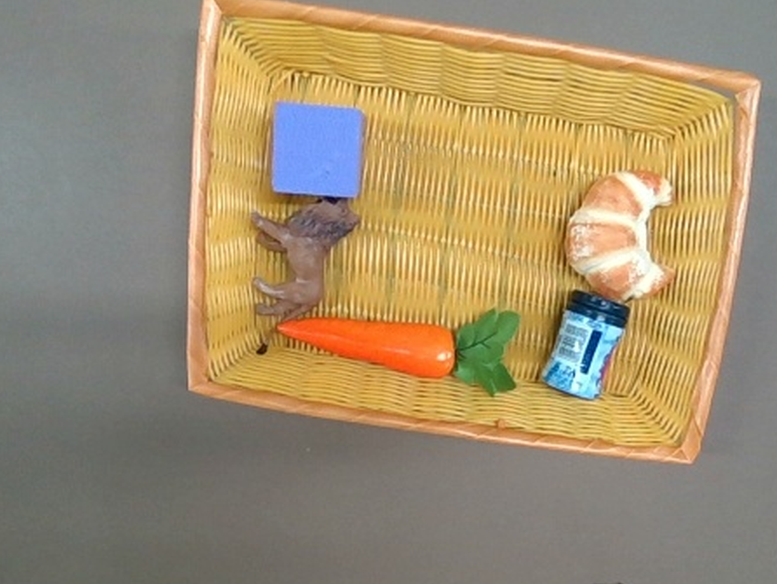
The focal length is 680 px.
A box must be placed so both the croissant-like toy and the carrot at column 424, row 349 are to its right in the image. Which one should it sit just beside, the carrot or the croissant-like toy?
the carrot
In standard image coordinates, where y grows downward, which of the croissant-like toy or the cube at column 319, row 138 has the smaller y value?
the cube
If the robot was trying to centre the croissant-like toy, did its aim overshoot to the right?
no
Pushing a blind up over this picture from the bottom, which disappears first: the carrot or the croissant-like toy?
the carrot
